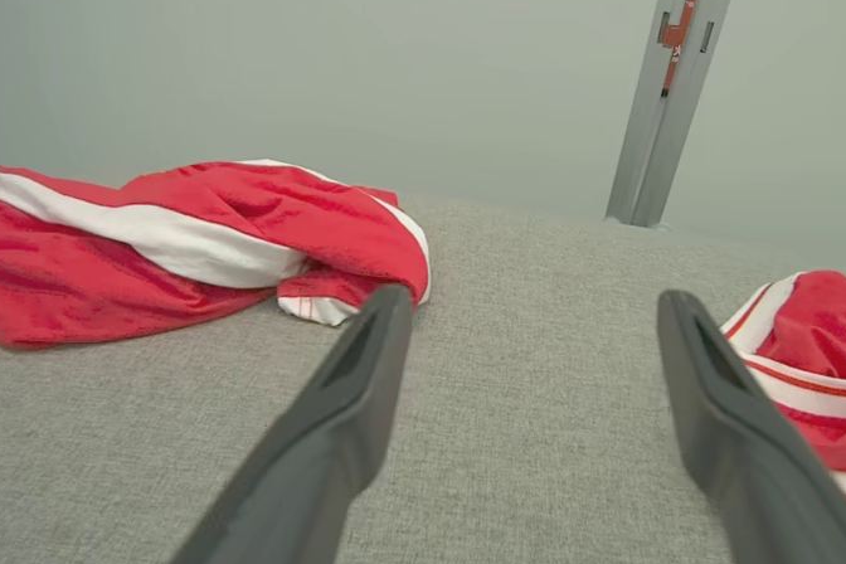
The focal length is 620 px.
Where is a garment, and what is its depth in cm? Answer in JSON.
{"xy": [86, 262], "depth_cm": 28.3}
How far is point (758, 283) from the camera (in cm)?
42.3
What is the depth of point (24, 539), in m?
0.199
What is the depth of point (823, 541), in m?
0.061
